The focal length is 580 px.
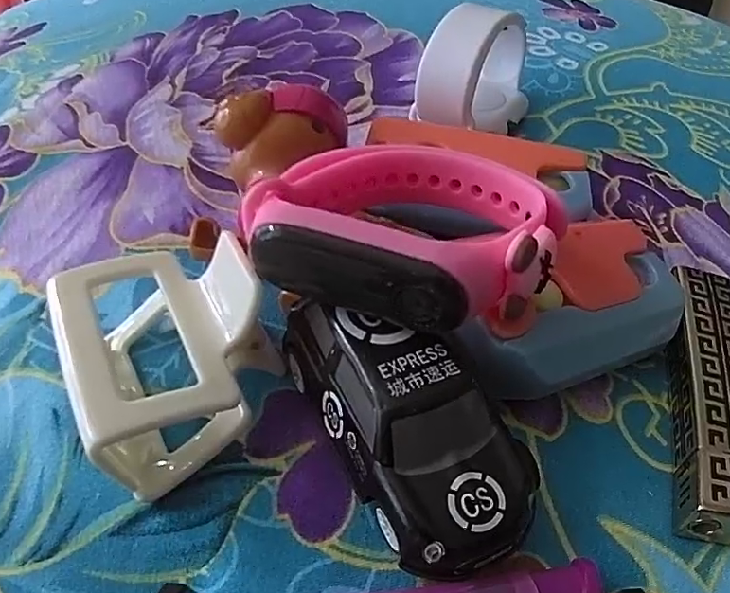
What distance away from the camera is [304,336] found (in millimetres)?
129

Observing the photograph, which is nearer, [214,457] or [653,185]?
[214,457]

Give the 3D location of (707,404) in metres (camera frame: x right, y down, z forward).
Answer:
(0.082, 0.022, 0.121)

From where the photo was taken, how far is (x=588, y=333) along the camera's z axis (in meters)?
0.12

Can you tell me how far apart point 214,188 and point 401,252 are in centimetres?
11.1

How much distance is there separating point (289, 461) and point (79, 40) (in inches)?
12.24

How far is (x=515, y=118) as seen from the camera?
21.0cm

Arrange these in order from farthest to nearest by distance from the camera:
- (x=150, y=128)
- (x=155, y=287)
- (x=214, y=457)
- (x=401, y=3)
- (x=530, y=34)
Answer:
(x=401, y=3)
(x=530, y=34)
(x=150, y=128)
(x=155, y=287)
(x=214, y=457)

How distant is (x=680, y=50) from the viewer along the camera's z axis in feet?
0.89

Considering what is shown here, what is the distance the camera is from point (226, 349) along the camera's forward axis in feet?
0.40

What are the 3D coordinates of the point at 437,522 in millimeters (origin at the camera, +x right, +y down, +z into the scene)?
(13, 41, 100)

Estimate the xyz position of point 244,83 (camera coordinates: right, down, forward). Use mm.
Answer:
(-53, -97, 244)

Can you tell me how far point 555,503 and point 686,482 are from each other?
0.106 ft

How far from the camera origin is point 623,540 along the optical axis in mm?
113

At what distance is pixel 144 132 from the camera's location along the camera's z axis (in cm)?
22.0

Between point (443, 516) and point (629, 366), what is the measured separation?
0.08 metres

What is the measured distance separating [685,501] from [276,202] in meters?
0.11

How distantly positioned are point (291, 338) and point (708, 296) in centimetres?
11.6

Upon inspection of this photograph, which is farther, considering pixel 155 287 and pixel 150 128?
pixel 150 128

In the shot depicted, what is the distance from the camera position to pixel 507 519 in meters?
0.10

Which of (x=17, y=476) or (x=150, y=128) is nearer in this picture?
(x=17, y=476)

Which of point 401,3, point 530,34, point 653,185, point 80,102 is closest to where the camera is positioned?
point 653,185

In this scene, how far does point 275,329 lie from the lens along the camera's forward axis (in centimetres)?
15.1
